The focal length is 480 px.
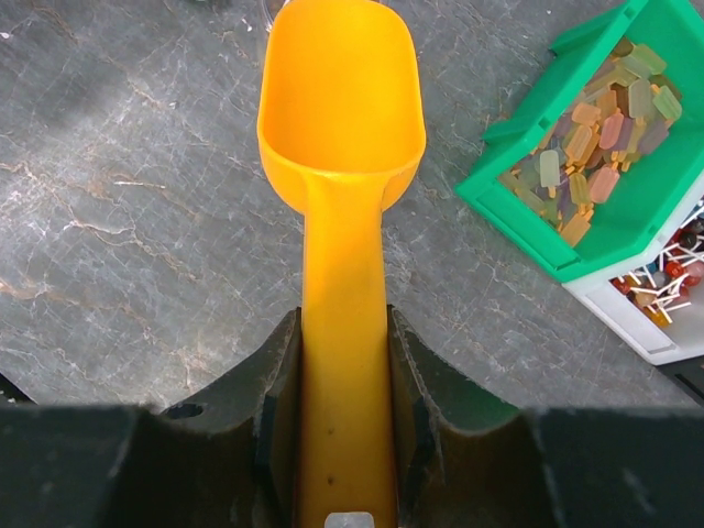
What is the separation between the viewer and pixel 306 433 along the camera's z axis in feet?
0.358

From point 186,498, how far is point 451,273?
13.87 inches

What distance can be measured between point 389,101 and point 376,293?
0.312 ft

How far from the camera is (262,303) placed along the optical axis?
0.357 metres

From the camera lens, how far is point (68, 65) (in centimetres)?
30.8

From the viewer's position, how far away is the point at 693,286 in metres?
0.405

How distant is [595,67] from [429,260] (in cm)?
17.2

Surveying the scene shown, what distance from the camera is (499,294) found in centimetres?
39.6

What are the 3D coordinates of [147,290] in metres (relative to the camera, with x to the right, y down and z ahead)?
(-0.146, 0.019, 0.339)

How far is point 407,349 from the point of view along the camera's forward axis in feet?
0.352

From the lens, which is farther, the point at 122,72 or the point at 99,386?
the point at 99,386

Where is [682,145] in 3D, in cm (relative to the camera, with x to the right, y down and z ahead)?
(24.2, -8.6, 34.5)

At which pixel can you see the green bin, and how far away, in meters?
(647, 132), 0.365 meters

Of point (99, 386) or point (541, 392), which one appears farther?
point (541, 392)

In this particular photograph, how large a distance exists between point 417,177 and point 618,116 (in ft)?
0.540

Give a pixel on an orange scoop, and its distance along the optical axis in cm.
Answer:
(342, 99), 19.2 cm

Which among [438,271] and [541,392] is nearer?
[438,271]

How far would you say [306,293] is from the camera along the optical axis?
130mm

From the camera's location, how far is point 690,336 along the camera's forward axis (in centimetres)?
38.3
